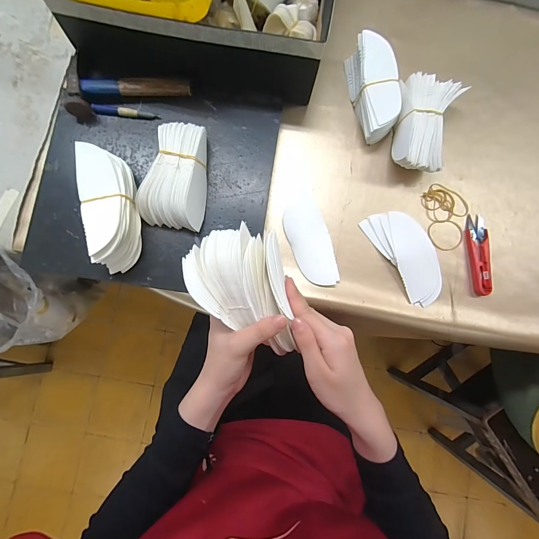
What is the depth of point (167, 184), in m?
0.36
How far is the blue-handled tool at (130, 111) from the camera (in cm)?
41.6
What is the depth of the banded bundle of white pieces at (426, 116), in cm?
43.6
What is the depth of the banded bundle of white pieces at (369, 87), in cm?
43.9
